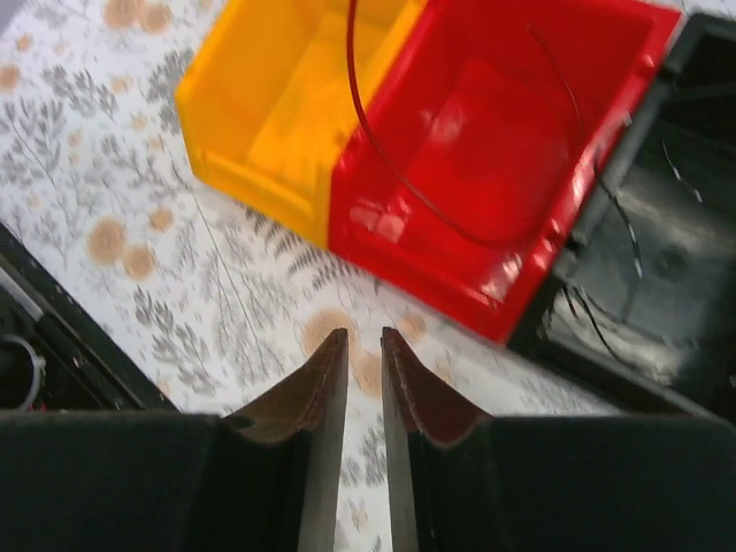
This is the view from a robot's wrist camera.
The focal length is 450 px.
For this image, determine the depth of the surface at x=351, y=396. Measure in millimeters.
Roughly 301 millimetres.
For this image, determine the depth of the surface at x=130, y=307. Measure in millimeters.
Roughly 359 millimetres.
For this image, determine the depth of the surface at x=496, y=320. Measure in millimeters.
Roughly 242 millimetres.
For this image, determine the depth of the surface at x=306, y=22. Measure in millimeters.
Roughly 331 millimetres.
For this image, determine the depth of the surface at x=315, y=136. Measure in millimeters.
Roughly 334 millimetres.
For this image, determine the depth of the surface at x=253, y=125. Measure in millimeters.
Roughly 337 millimetres.
From this vantage point, how far off is the surface at x=385, y=58 in millimeters?
I'd estimate 245 millimetres.
how far is it the surface at x=496, y=320 to the surface at x=306, y=22
Measure in millimeters.
It's about 257 millimetres.
